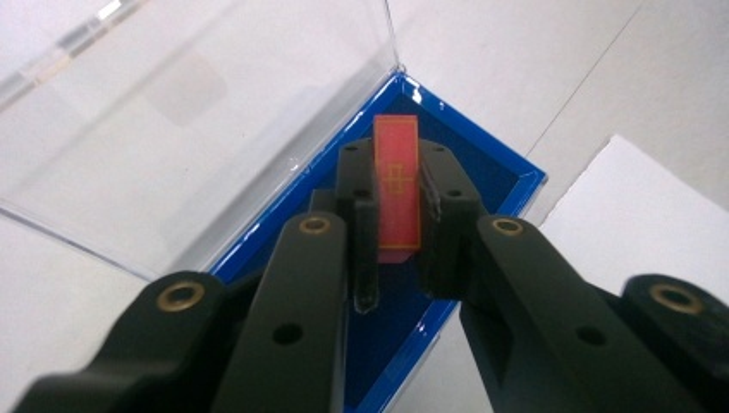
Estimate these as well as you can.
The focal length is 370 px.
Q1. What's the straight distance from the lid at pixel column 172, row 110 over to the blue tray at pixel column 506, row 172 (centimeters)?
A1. 15.8 centimeters

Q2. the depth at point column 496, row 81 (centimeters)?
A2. 19.4 centimeters

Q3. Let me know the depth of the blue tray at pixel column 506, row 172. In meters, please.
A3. 0.163 meters

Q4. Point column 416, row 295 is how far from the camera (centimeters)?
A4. 14.5 centimeters

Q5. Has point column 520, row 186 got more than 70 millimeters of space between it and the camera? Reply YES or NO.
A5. YES

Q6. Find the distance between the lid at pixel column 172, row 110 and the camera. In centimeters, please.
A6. 17.8 centimeters

